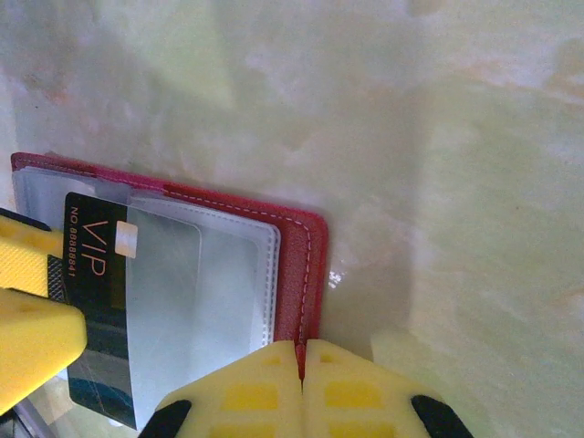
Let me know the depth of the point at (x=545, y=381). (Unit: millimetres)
68 mm
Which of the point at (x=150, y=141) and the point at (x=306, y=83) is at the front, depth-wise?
the point at (x=306, y=83)
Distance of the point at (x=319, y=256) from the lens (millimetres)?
90 mm
